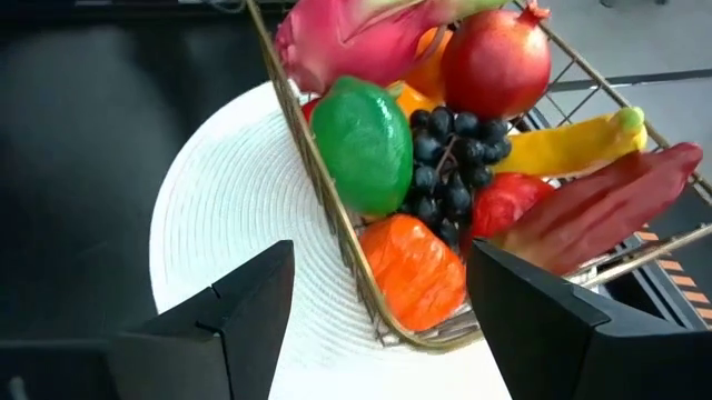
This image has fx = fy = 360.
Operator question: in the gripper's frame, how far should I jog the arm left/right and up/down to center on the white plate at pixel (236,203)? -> left: 0.104 meters; down: 0.051 meters
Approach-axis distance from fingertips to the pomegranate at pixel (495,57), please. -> 0.161 meters
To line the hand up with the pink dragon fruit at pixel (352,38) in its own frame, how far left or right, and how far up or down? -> left: 0.012 meters; up: 0.069 meters
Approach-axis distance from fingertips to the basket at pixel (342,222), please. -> 0.048 meters
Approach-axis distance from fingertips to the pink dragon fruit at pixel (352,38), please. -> 0.154 meters
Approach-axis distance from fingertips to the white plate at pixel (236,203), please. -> 0.171 meters
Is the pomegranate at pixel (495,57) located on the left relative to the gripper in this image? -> no
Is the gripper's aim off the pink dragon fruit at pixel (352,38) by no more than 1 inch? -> no
